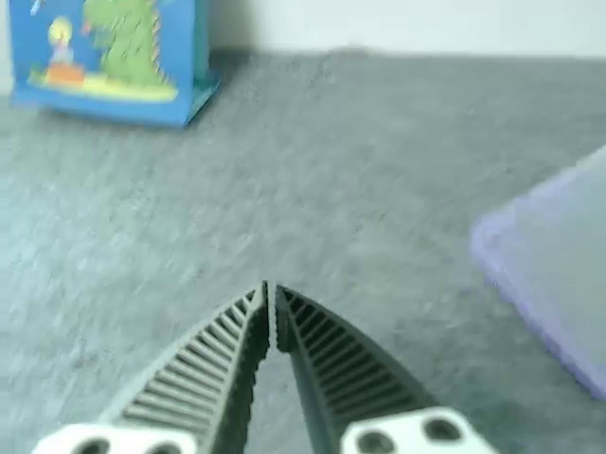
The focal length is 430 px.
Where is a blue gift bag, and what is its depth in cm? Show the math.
Location: (127, 61)
Edge pixels: (13, 62), (207, 62)
Span in the image = 207 - 13 = 194 px
Real span: about 19.4 cm
Depth = focal length * real span / span in the image = 430 * 19.4 / 194 = 43.0 cm
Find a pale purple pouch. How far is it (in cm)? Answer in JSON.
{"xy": [540, 248], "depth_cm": 28.2}
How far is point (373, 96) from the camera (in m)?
0.405
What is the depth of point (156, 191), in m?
0.352
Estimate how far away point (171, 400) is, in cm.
8.4
